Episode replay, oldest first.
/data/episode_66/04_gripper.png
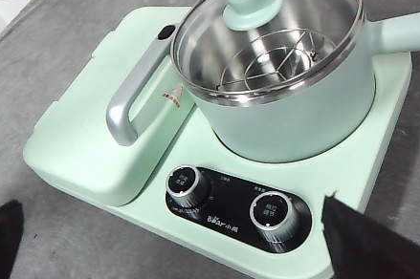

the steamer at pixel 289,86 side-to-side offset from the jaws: 81 millimeters right.
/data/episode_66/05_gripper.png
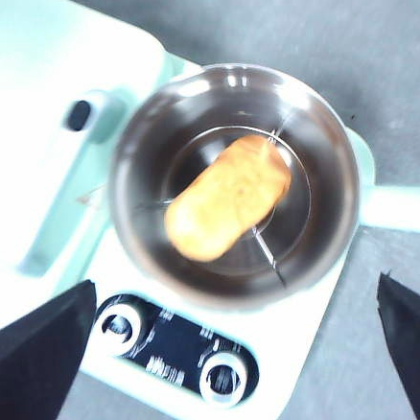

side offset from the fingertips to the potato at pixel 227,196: 6 millimeters left.
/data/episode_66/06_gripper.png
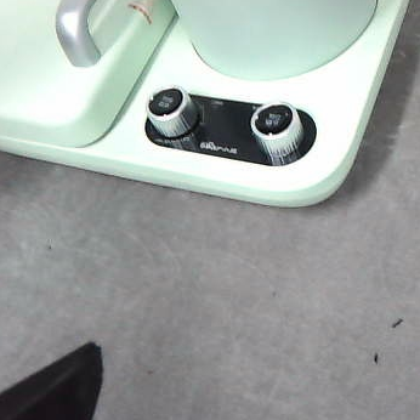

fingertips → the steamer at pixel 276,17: 289 millimeters.
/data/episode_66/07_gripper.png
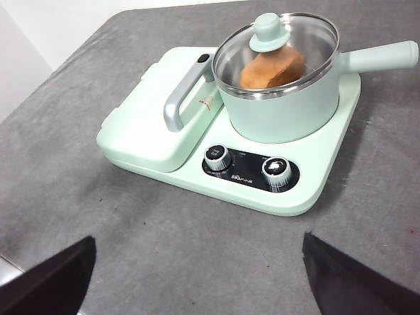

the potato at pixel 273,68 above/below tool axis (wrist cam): 44 millimeters up.
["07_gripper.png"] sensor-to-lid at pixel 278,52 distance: 397 millimeters.
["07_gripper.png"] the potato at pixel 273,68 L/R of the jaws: Right.
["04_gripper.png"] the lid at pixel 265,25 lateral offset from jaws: 76 millimeters right.
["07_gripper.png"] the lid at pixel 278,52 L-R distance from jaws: 98 millimeters right.
